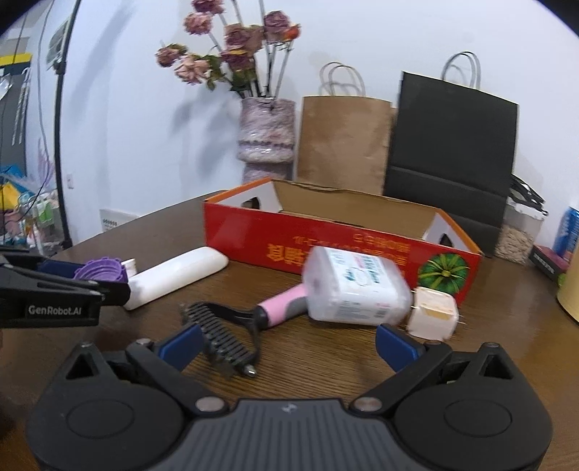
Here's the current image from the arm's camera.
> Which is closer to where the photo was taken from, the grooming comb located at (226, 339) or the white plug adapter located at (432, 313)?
The grooming comb is closer.
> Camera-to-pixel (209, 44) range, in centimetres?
Estimated at 58.5 cm.
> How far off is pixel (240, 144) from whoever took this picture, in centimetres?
Estimated at 56.1 cm.
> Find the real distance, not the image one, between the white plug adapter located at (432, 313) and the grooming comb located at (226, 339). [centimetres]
Around 17.4 cm.
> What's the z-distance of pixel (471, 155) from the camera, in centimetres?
Approximately 39.6 cm.
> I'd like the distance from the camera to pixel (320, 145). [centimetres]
I'd estimate 55.5 cm.
